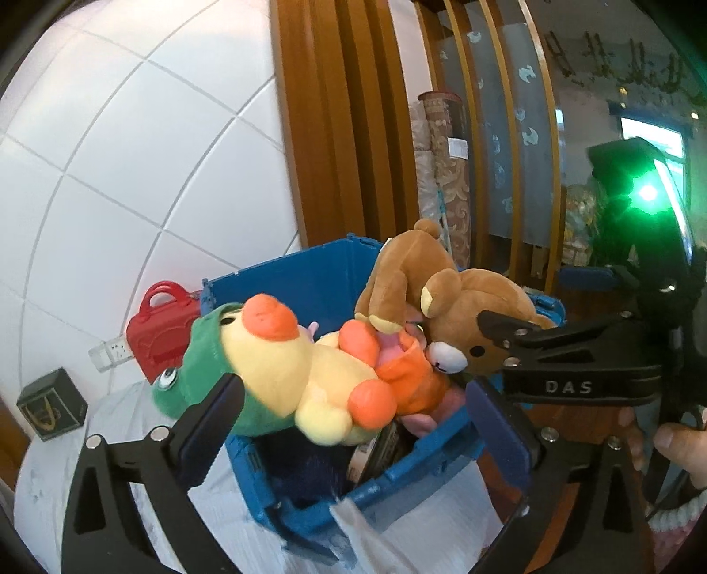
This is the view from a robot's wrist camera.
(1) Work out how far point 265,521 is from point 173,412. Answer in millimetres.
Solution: 99
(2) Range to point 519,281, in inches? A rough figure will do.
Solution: 49
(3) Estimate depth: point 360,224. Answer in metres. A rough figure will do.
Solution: 0.88
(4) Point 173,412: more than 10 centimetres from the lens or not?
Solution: yep
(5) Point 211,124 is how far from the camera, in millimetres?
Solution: 624
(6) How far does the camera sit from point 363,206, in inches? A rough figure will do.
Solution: 35
